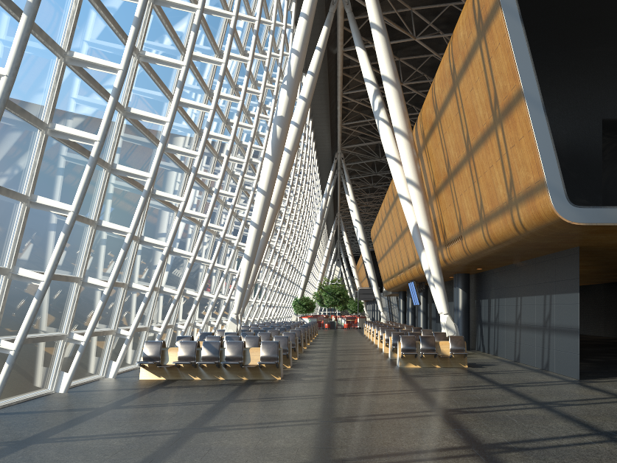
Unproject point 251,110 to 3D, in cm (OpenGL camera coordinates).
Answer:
(-211, 445, -2510)

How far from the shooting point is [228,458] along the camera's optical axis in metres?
6.71

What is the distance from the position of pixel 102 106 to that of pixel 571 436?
31.0 ft

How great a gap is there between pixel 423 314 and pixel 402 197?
14332mm

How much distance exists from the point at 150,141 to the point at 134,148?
938mm

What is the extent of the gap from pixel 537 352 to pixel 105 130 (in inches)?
503

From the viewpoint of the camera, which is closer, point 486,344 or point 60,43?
point 60,43

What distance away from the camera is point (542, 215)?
11760 mm

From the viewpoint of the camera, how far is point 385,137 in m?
25.4

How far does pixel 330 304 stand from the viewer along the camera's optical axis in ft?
178

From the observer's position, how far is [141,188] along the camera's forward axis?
14.7 meters

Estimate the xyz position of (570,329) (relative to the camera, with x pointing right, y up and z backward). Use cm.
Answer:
(616, -229, -1491)

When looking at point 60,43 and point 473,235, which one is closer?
point 60,43

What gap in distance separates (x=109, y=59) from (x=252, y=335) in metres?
11.0

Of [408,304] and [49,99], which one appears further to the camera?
[408,304]

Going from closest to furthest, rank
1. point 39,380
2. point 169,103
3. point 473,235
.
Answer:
1. point 39,380
2. point 169,103
3. point 473,235

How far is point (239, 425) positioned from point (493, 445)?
342 centimetres

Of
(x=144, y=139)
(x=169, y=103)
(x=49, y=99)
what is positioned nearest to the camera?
(x=49, y=99)

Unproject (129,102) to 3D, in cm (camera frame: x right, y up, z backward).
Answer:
(-351, 249, -1326)

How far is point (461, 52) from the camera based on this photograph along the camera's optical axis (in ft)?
47.7

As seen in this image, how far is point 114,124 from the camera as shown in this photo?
12.8 meters

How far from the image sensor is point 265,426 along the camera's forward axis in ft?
28.3

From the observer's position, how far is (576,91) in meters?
17.3
